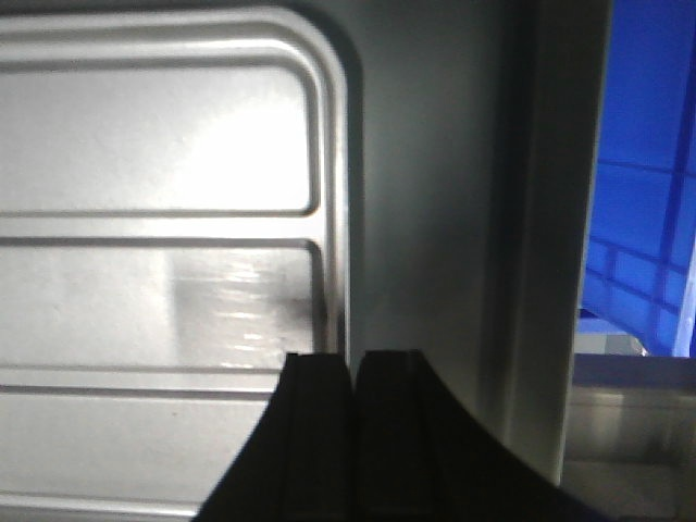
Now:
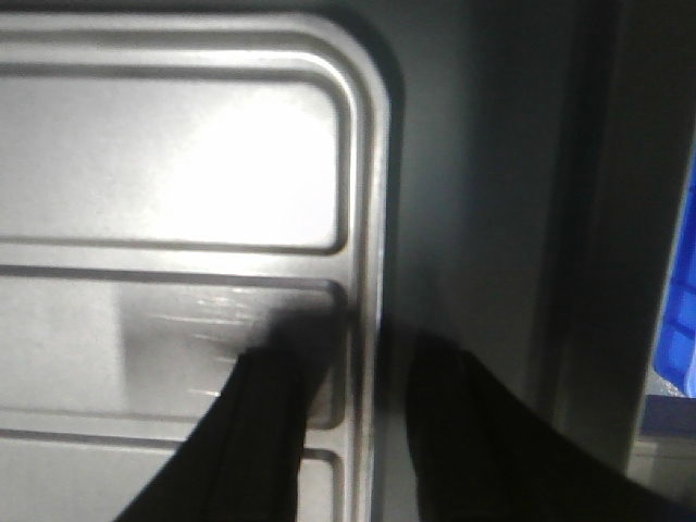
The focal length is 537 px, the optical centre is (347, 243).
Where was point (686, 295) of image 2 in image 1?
[673, 275]
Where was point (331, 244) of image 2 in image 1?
[305, 206]
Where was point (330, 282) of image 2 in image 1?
[306, 240]
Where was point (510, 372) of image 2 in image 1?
[468, 316]
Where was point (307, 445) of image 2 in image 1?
hidden
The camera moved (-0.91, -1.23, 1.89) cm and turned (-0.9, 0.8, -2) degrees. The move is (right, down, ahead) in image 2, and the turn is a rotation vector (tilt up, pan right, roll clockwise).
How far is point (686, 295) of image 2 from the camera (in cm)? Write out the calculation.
In image 1: (673, 275)
Lens distortion: small
Corrected for the turn = (673, 275) rotated by (0.9, -0.8, 2) degrees = (661, 277)
Disparity in x = 661 - 686 = -25 px
Pixels from centre = 661 - 347 = 314 px
Depth = (focal length * move right - pixels from centre * move ahead) / disparity = (537 * (-0.91) - 314 * 1.89) / (-25) = (-488.67 - 593.46) / (-25) = -1082.13 / (-25) = 43.3 cm
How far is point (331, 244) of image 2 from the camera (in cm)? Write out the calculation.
In image 1: (305, 206)
Lens distortion: small
Corrected for the turn = (305, 206) rotated by (0.9, -0.8, 2) degrees = (299, 196)
Disparity in y = 196 - 244 = -48 px
Pixels from centre = 196 - 243 = -47 px
Depth = (focal length * move down - pixels from centre * move ahead) / disparity = (537 * (-1.23) - (-47) * 1.89) / (-48) = (-660.51 - (-88.83)) / (-48) = -571.68 / (-48) = 11.9 cm
